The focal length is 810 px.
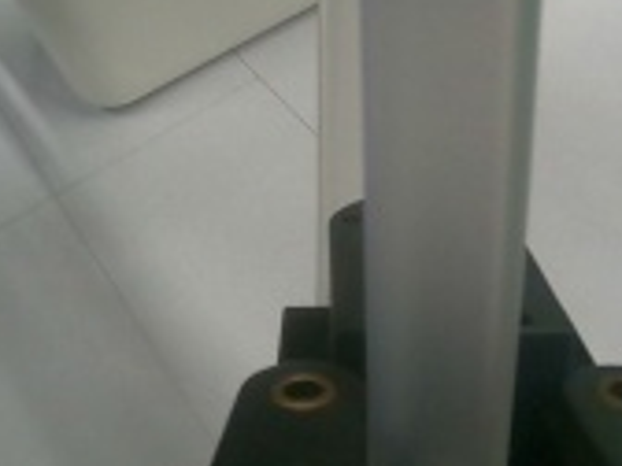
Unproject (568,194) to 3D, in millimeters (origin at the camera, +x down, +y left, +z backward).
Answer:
(-13, -88, -271)

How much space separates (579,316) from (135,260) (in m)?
0.150

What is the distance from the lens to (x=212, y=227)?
287mm

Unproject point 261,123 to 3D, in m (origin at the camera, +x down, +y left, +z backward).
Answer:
(-0.042, 0.019, -0.313)

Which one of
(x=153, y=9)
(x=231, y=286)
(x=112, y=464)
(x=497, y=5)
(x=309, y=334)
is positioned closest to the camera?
(x=497, y=5)

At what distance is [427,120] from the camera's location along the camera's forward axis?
6.3cm

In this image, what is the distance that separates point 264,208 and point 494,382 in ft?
0.723

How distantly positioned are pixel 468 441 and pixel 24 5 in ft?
0.852

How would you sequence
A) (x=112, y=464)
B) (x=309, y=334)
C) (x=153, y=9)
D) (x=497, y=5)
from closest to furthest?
(x=497, y=5), (x=309, y=334), (x=112, y=464), (x=153, y=9)

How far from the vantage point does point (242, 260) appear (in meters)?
0.278

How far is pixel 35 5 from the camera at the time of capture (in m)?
0.281

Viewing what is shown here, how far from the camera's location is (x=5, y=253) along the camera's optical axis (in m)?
0.297

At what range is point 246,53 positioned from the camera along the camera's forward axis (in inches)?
13.26

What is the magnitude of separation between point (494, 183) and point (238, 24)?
27.6cm

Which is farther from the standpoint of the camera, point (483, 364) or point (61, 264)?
point (61, 264)

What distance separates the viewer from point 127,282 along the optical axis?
0.280m

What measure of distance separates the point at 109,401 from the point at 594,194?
0.566 ft

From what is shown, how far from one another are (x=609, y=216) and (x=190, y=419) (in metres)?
0.150

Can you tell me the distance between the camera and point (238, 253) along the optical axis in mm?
279

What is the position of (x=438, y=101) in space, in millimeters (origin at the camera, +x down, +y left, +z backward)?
(-10, -10, -62)

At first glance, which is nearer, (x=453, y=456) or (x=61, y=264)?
(x=453, y=456)

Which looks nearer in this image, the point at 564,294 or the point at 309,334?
the point at 309,334

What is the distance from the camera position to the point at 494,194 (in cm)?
6.5
